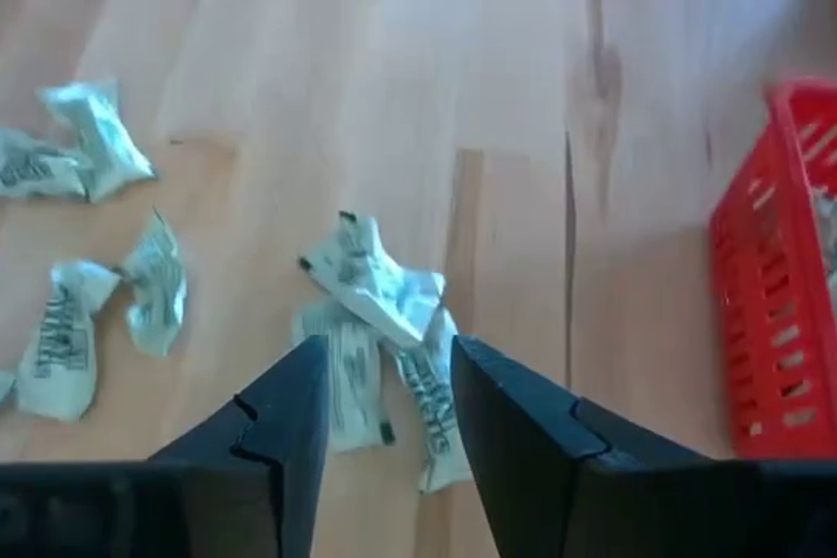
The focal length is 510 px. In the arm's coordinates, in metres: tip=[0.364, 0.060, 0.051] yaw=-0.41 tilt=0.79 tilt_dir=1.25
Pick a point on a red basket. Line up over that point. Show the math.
Red basket: pixel (775, 279)
Spot straight below the gripper: (403, 411)
Offset right in the picture ~ 0.103 m
Offset up in the picture ~ 0.027 m
Picture right, in the arm's axes = (cos(yaw), sin(yaw)) = (cos(-0.41), sin(-0.41)) = (0.917, -0.399)
Picture up, in the arm's axes = (-sin(yaw), cos(yaw)) = (0.399, 0.917)
Move = offset right * picture right + offset up * picture up = 0.103 * (0.917, -0.399) + 0.027 * (0.399, 0.917) = (0.105, -0.016) m
Goal = tip + move = (0.364, 0.060) + (0.105, -0.016) = (0.469, 0.044) m
Distance to move = sqrt(0.105**2 + (-0.016)**2) = 0.106 m
Lined up before moving (within 0.02 m)? 0.106 >= 0.02, so no
